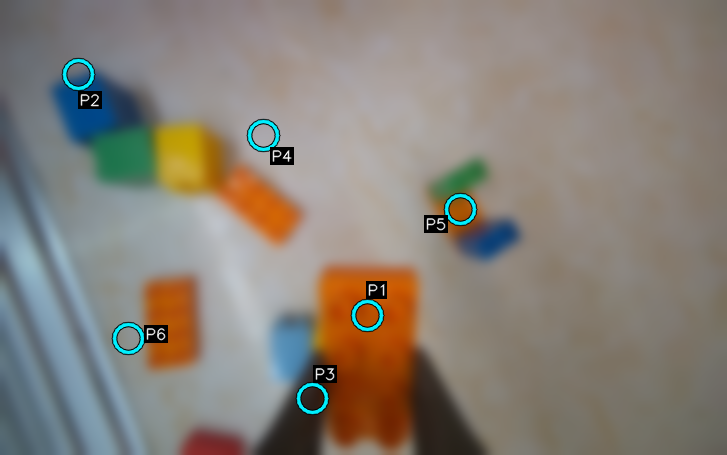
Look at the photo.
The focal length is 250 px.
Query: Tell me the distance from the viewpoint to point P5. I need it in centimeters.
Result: Roughly 22.2cm.
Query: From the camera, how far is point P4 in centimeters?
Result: Roughly 21.8cm.
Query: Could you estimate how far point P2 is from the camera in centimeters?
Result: Roughly 20.6cm.
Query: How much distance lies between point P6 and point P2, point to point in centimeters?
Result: Roughly 20.3cm.
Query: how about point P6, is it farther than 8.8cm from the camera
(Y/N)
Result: Y.
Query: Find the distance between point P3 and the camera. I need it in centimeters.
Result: Roughly 7.4cm.
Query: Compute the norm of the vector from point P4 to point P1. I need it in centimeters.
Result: Roughly 18.9cm.
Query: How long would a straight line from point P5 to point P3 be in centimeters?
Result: Roughly 18.7cm.
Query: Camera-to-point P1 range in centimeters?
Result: Roughly 8.1cm.
